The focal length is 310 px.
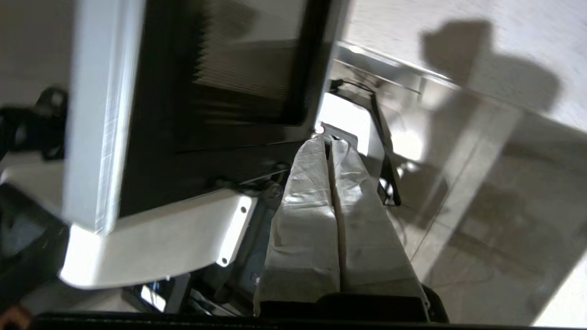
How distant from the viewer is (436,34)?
0.33 m

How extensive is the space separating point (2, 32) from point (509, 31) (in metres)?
1.15

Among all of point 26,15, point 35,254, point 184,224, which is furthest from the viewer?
point 26,15

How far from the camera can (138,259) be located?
328mm

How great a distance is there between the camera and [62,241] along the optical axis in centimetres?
26.3

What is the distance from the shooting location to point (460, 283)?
1.08 meters

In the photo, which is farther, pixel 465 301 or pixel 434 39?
pixel 465 301

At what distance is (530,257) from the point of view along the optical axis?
3.221 feet

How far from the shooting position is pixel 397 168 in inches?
43.94

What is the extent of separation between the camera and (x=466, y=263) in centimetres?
106.5

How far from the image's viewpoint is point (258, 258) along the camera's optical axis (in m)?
0.48

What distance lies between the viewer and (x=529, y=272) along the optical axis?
39.07 inches

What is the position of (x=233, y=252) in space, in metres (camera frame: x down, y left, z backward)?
(0.140, 0.097, -0.490)

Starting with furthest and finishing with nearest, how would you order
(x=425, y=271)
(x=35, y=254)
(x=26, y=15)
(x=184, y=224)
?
(x=425, y=271)
(x=26, y=15)
(x=184, y=224)
(x=35, y=254)

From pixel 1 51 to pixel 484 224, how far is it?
1555 millimetres

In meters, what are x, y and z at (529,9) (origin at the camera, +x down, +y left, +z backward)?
(-0.154, -0.233, -0.293)

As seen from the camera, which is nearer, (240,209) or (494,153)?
(240,209)

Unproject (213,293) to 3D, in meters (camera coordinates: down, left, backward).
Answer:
(0.230, 0.143, -0.542)

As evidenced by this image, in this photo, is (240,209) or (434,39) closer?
(434,39)

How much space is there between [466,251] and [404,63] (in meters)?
0.96

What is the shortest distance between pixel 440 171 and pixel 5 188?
109.9cm

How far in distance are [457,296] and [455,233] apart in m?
0.24

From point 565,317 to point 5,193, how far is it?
559 mm
